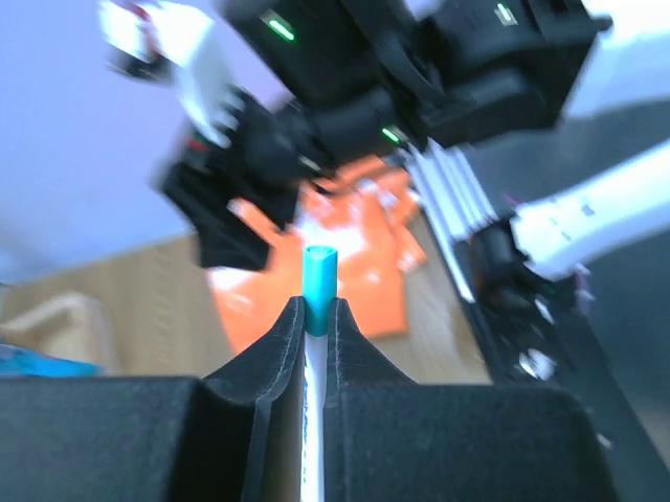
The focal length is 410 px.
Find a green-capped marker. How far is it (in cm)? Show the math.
Location: (319, 258)
Edge pixels: (319, 246), (319, 336)
Apparent size = 336 - 246 = 90 px
True size ≈ 3.0 cm
Depth = focal length · true size / apparent size = 410 · 3.0 / 90 = 13.7 cm
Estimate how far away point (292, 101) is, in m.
0.25
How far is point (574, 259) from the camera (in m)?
0.38
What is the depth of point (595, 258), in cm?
53.0
